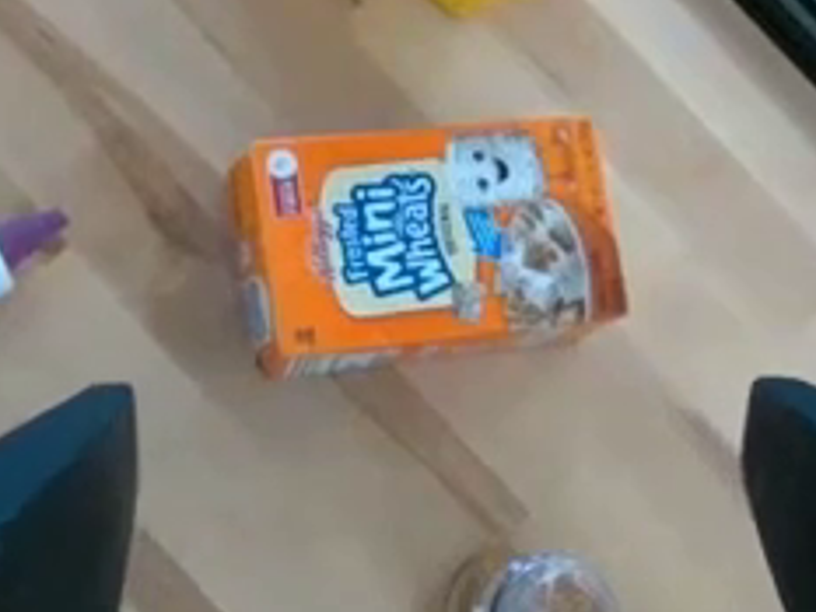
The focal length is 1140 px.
| the orange box at x=425, y=232 est. width | 7.5 centimetres |
| the orange box at x=425, y=232 real-world length | 12.5 centimetres |
| camera depth of the orange box at x=425, y=232 | 37.4 centimetres |
